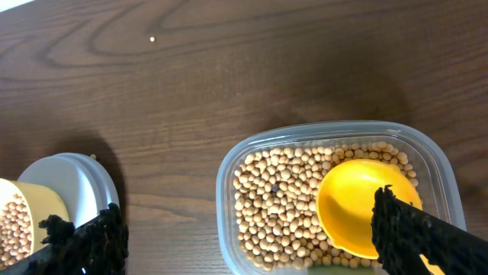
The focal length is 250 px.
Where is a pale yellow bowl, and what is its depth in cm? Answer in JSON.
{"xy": [44, 202], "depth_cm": 24.5}
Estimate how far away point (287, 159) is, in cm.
20.4
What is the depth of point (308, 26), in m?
0.27
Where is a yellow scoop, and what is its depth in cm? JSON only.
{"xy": [353, 180], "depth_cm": 18.0}
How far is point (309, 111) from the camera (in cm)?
25.4
